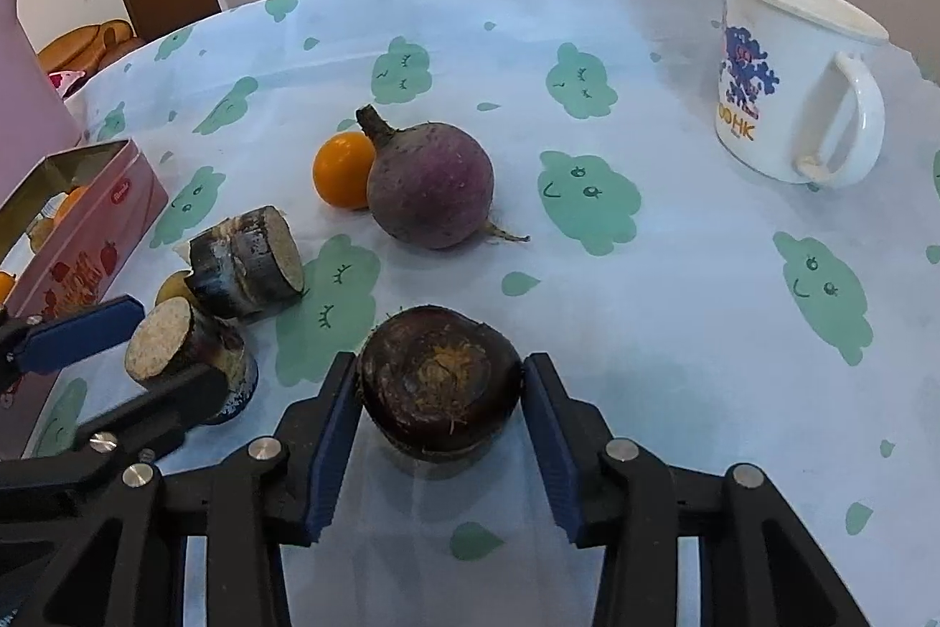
Assess: is the dark brown round fruit seen at (440,379) too wide for a finger spread of 3 inches?

no

Pretend the robot grabs the dark brown round fruit seen at (440,379) and brings it to the white mug. Does the gripper carry it left or right in the frame?

right

On the screen, which way vertically is the white mug from the dark brown round fruit seen at (440,379)? Up or down?

up

